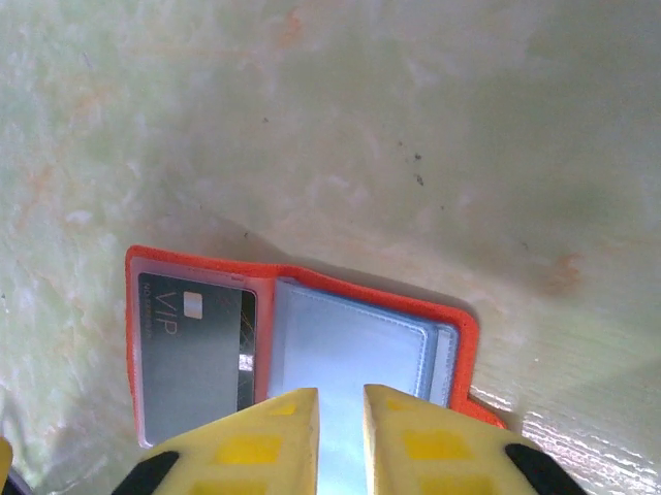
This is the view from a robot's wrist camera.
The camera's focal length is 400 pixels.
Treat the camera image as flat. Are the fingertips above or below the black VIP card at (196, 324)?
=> Below
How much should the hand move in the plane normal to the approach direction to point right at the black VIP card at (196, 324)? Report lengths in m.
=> Left 0.058 m and down 0.025 m
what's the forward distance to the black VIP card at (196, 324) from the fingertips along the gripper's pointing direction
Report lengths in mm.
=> 67 mm
